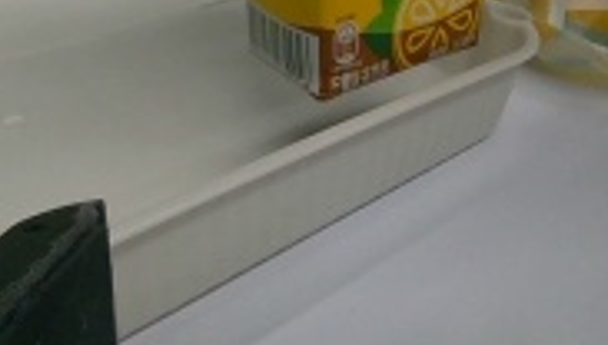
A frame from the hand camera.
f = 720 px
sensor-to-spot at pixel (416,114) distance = 221 mm
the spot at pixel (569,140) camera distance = 277 mm
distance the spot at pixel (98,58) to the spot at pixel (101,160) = 61 mm
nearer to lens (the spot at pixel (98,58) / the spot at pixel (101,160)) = the spot at pixel (101,160)
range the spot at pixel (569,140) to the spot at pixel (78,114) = 184 mm
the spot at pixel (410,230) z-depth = 229 mm
